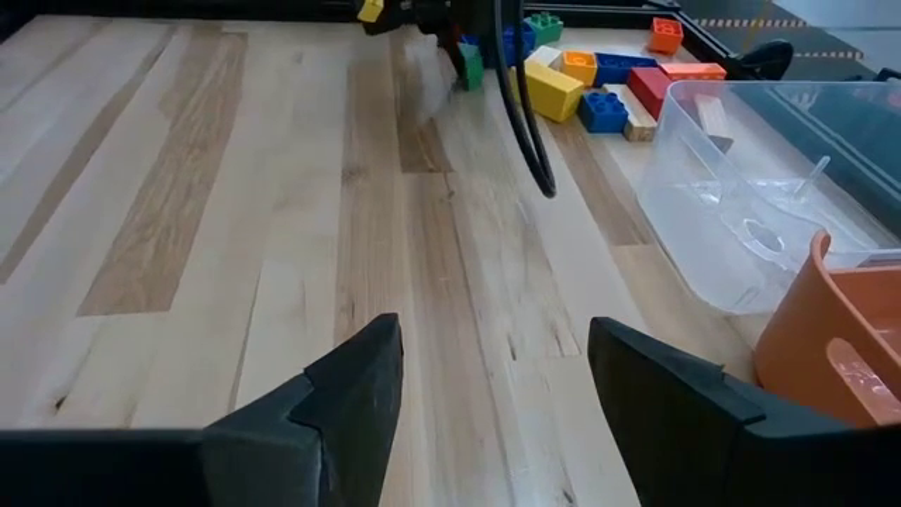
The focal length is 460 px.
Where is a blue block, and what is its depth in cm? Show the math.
Pixel: (601, 111)
Edge pixels: (577, 112), (627, 112)
Size in pixels = 627 - 577 = 50 px
Real size: about 4.2 cm
Distance from the camera = focal length * real size / size in pixels = 460 * 4.2 / 50 = 38.6 cm
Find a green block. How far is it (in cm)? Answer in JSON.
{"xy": [545, 23], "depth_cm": 52.6}
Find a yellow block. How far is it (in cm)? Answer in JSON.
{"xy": [555, 89], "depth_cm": 39.6}
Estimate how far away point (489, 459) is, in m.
0.203
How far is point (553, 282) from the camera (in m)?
0.279
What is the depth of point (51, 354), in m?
0.221
